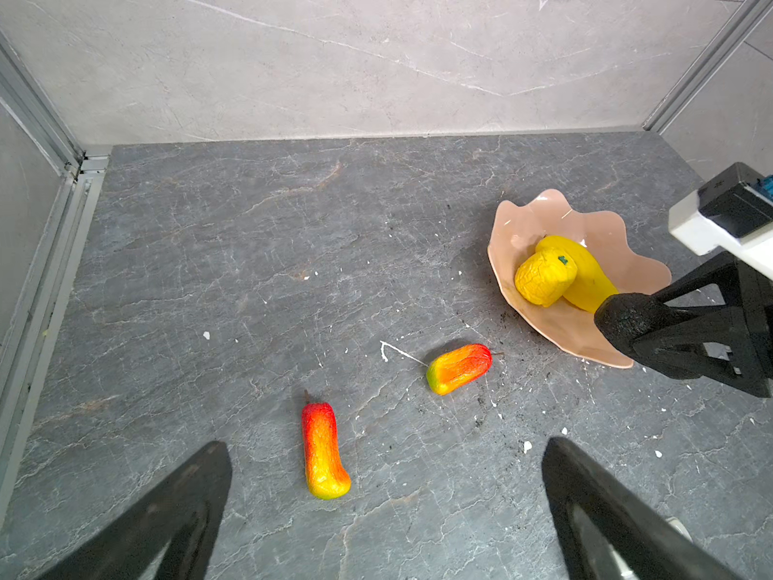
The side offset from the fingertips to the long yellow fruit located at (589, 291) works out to 270 mm to the right.
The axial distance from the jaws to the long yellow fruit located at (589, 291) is 310 mm.
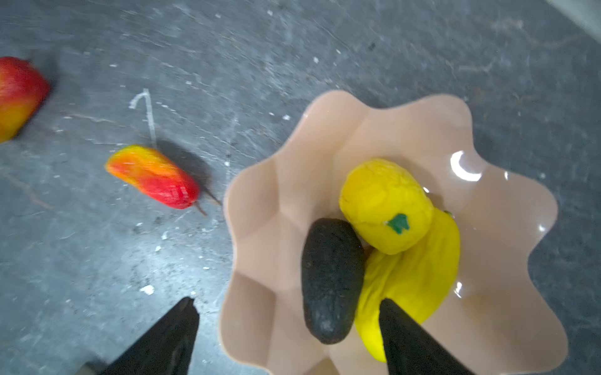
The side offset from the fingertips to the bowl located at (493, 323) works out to 157 mm to the right.
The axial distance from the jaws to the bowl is 37 mm.
